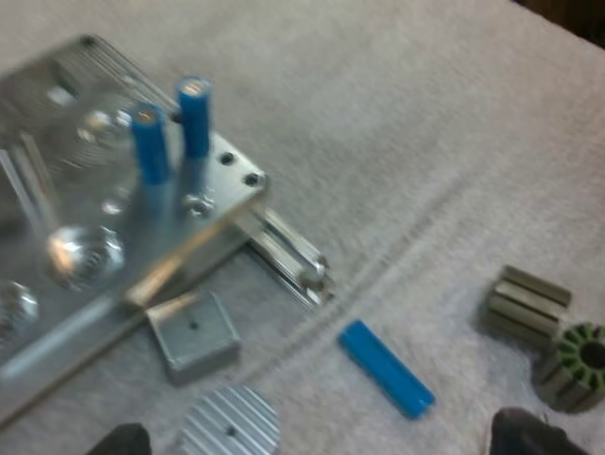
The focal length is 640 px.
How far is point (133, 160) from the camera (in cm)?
38.0
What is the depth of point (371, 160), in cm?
46.5
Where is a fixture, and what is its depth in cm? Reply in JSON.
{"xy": [51, 243], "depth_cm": 34.7}
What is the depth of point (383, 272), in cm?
41.4
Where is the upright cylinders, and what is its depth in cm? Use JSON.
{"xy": [152, 143], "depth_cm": 34.5}
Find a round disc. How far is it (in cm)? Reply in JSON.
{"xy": [231, 434], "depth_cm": 32.4}
